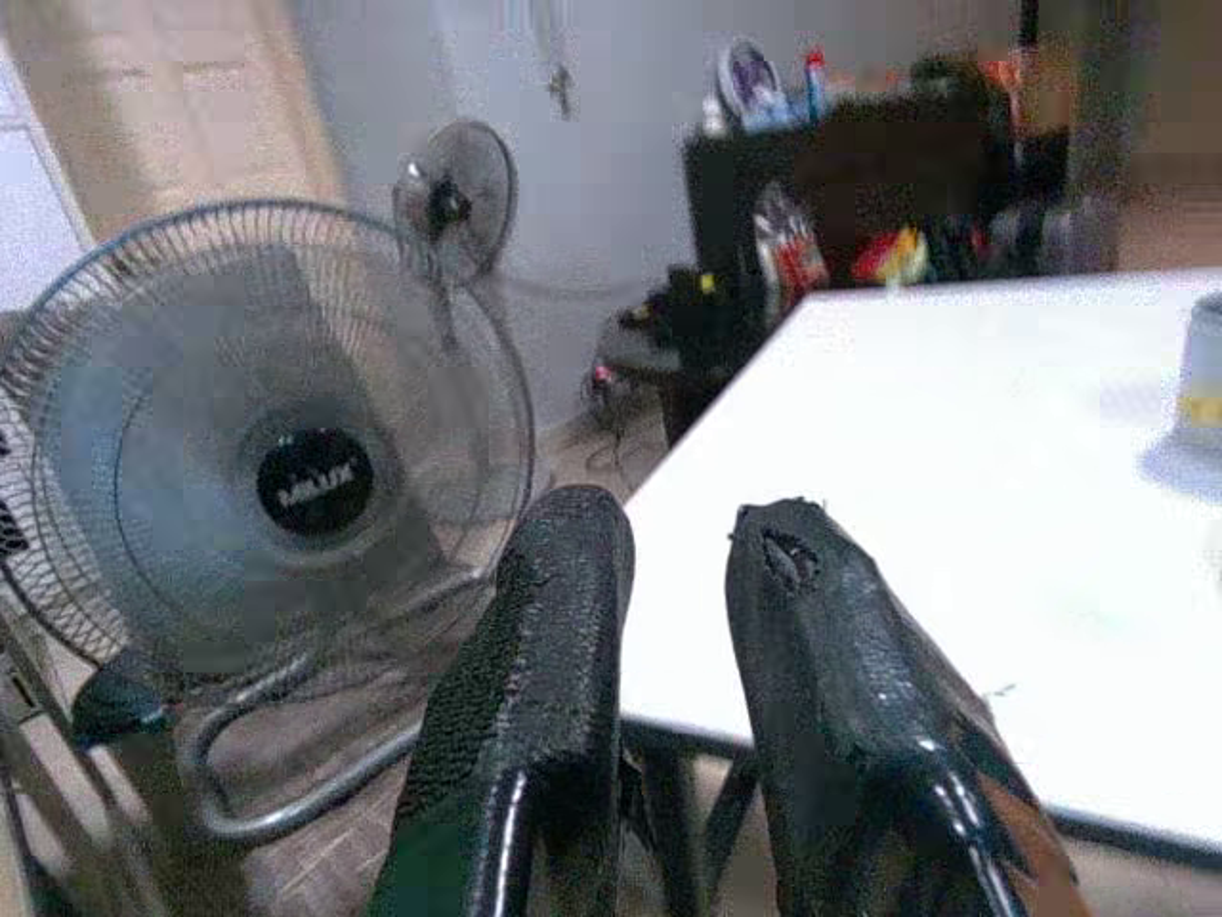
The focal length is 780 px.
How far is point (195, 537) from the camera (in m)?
0.60
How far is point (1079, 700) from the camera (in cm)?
29.5
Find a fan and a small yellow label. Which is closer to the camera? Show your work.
Fan: at (239, 400), depth: about 60.5 cm
Small yellow label: at (1194, 411), depth: about 42.3 cm
Comparison: 42.3 < 60.5
Closer: small yellow label
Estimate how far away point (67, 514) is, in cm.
58.0
